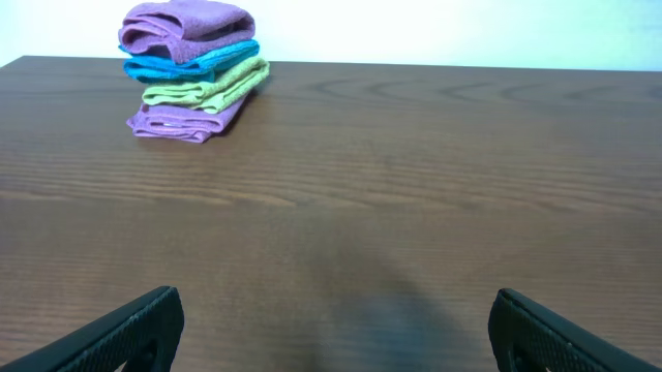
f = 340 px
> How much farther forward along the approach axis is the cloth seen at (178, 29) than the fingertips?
33.0 centimetres.
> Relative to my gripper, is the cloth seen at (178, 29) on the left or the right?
I'm going with left.
